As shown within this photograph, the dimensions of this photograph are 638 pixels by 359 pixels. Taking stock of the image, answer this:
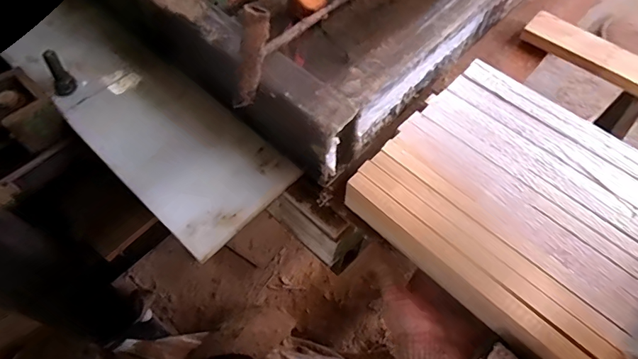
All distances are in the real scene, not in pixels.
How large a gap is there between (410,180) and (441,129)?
0.269 feet

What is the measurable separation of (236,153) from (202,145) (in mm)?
46

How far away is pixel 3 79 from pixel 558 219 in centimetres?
67.3

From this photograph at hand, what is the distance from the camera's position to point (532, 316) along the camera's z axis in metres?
0.387

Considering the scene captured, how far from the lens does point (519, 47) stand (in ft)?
2.174

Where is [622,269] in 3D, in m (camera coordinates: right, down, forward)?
(0.296, 0.087, 0.413)

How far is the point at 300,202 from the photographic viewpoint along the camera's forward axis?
20.90 inches

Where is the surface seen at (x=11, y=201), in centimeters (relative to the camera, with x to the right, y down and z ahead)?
(-37.6, 2.6, 51.8)

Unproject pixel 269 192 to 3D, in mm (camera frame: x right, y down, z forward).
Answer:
(-59, 15, 499)

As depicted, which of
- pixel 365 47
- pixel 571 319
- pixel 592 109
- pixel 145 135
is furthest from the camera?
pixel 592 109

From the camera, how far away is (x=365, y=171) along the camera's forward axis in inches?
18.18

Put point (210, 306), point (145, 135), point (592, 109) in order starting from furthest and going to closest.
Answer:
point (592, 109), point (210, 306), point (145, 135)

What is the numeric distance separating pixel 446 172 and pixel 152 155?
0.348 m

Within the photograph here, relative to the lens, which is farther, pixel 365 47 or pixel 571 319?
pixel 365 47

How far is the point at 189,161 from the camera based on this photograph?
52.0 centimetres

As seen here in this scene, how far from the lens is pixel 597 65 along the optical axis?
613 mm

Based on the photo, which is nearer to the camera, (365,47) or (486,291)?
(486,291)

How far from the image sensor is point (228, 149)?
1.738ft

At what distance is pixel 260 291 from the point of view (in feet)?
4.168

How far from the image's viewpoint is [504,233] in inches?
16.88

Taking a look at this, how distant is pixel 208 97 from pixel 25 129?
0.222 metres

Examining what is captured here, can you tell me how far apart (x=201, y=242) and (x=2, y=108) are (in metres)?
0.317

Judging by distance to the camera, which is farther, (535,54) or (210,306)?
(210,306)
